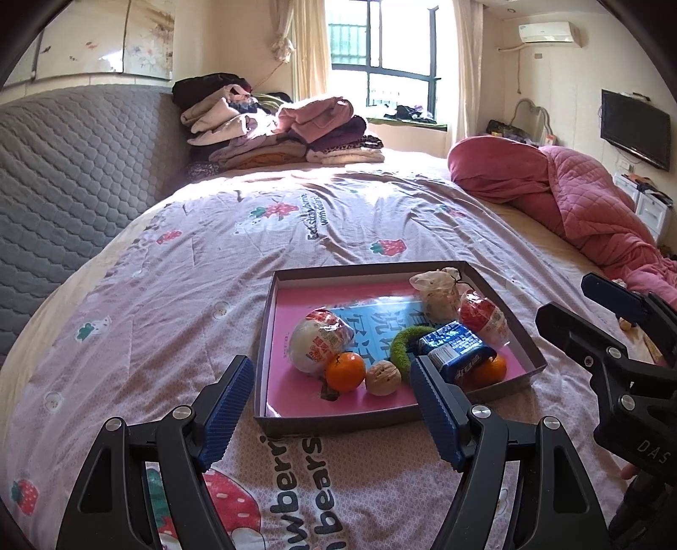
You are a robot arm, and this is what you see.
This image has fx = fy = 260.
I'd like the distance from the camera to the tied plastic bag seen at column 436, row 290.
about 307 millimeters
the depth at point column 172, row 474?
about 45 millimeters
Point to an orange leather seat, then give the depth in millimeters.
I can't answer that: there isn't an orange leather seat in the photo.
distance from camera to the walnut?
about 220 millimeters
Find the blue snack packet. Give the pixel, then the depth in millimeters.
column 455, row 349, 218 millimeters
